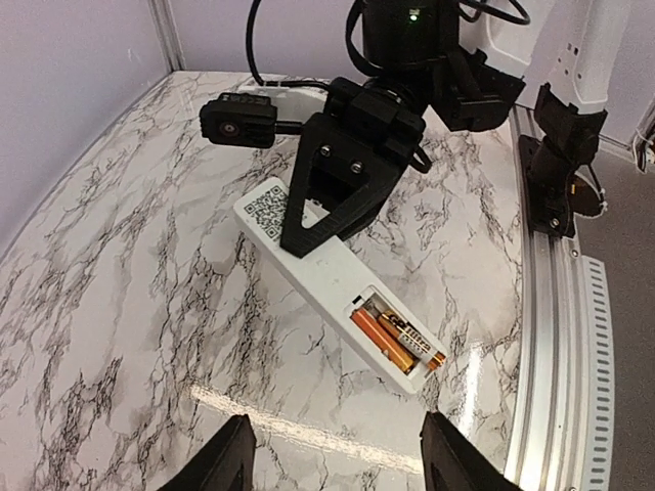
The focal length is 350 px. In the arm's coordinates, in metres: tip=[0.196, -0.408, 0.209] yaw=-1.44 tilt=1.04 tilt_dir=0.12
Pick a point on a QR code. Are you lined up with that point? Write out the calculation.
QR code: pixel (267, 209)
Going straight down, the gripper lands at: (336, 456)
Offset right in the picture ≈ -0.038 m
Offset up in the picture ≈ 0.123 m
Picture right, in the arm's axes = (cos(yaw), sin(yaw)) = (cos(-1.44), sin(-1.44)) = (0.130, -0.991)
Picture up, in the arm's axes = (-sin(yaw), cos(yaw)) = (0.991, 0.130)
Move = offset right · picture right + offset up · picture up = -0.038 · (0.130, -0.991) + 0.123 · (0.991, 0.130) = (0.117, 0.054) m
New position = tip + move = (0.196, -0.408) + (0.117, 0.054) = (0.313, -0.354) m
Length of the move = √(0.117² + 0.054²) = 0.129 m
Lined up (within 0.02 m)? 0.129 ≥ 0.02, so no
